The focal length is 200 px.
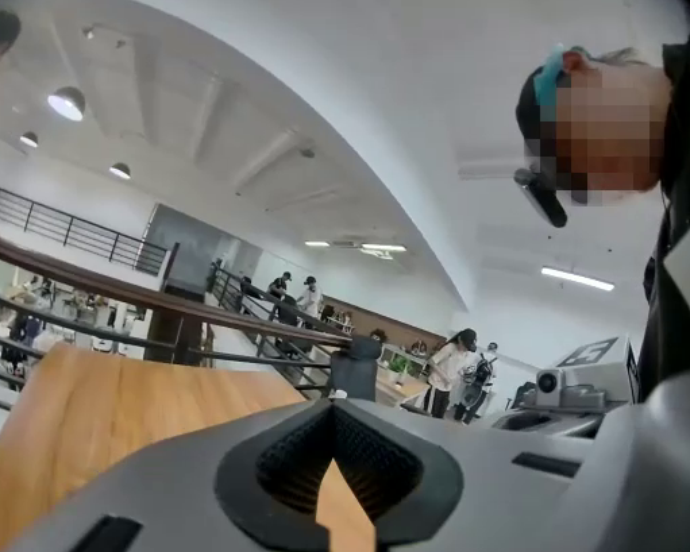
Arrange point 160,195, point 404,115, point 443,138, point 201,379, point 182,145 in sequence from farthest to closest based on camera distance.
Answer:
point 160,195, point 182,145, point 443,138, point 404,115, point 201,379

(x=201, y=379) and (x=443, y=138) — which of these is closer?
(x=201, y=379)

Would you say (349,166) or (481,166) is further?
(481,166)

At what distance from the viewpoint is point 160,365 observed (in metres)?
0.55

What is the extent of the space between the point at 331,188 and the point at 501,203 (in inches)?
116.13

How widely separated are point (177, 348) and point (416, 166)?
6.946ft

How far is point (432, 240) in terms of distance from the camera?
206.0cm

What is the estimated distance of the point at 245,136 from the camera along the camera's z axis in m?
3.21

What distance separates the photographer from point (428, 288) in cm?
474.2

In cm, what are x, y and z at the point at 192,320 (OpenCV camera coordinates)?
(-66.3, 18.1, 74.2)

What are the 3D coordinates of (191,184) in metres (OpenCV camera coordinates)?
(-4.132, -2.626, 4.578)

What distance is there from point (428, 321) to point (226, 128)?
583.3cm

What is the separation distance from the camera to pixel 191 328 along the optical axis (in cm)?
74.5

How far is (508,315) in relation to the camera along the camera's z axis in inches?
138.49

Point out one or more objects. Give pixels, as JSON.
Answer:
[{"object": "high white ceiling", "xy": [349, 76]}, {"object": "wooden handrail", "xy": [107, 292]}]

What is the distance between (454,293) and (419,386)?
1.97m

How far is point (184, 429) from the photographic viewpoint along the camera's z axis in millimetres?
351

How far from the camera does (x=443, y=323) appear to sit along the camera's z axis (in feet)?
14.07
